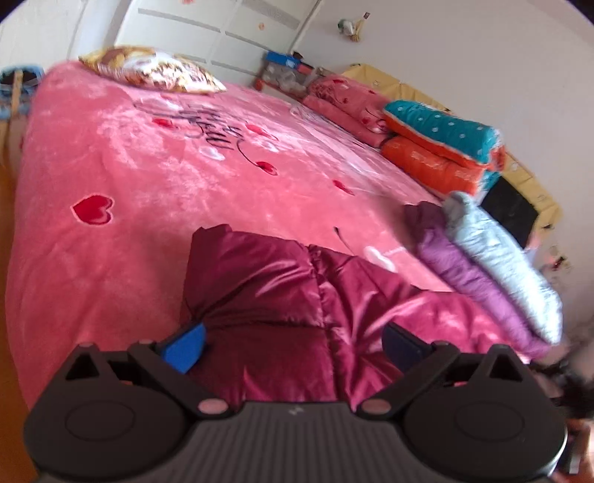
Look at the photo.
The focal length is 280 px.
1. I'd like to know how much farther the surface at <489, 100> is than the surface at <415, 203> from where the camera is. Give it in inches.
Around 16.1 inches, I think.
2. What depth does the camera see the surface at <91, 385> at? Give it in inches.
2.2 inches or so.
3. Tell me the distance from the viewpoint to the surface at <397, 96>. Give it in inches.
Looks like 62.6 inches.
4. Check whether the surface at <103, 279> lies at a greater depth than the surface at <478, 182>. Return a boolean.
false
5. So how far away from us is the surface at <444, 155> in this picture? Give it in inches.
The depth is 43.5 inches.
